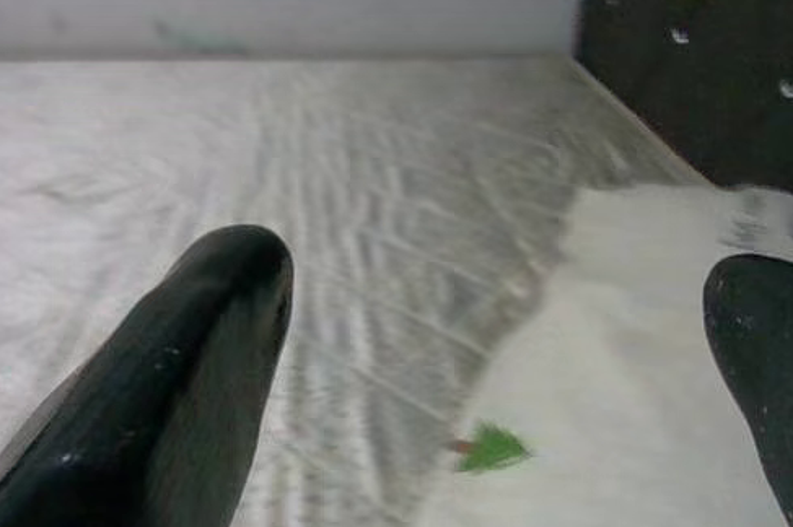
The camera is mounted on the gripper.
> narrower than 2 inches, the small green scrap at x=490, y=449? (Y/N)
Y
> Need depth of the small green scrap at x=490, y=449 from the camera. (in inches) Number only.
15.3
